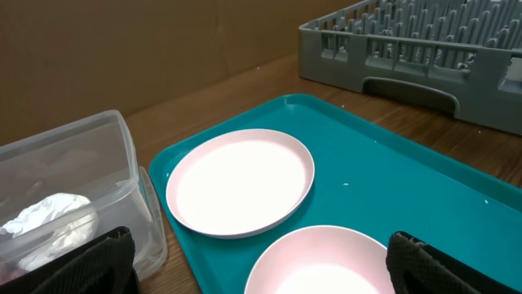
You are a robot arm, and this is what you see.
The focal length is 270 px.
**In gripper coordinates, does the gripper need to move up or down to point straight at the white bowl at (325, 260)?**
down

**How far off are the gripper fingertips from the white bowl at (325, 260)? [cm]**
15.6

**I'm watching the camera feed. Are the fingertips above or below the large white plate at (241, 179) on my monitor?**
Below

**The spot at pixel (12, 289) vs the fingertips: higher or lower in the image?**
Lower

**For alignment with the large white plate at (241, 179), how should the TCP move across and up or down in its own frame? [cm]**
2.6 left, then 11.8 down

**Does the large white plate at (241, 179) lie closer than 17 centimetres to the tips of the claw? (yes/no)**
No

